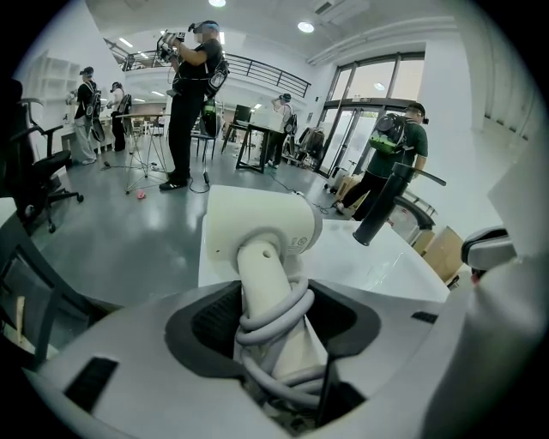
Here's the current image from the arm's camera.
Where along the depth axis is the spot at pixel x=250, y=223, counting from the camera? -> 9.9 centimetres.
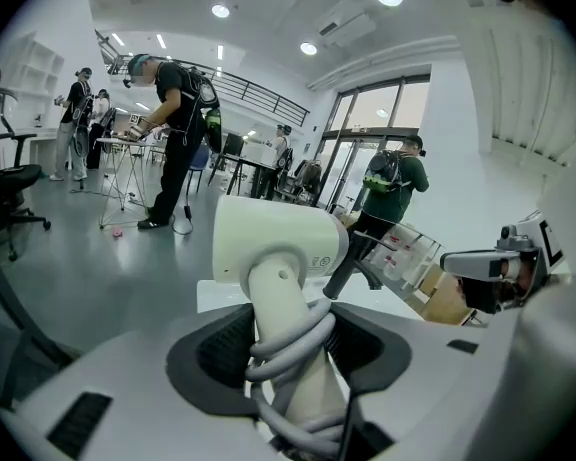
Where along the depth axis is the spot at pixel x=320, y=187, counting from the camera? -> 446.4 centimetres.
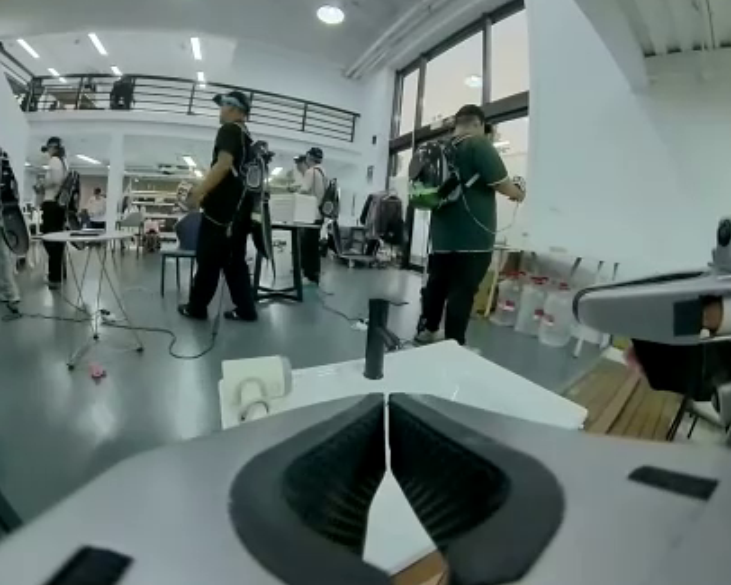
Where along the depth axis is the spot at pixel x=429, y=193, counting from the camera? -> 144.7 centimetres.
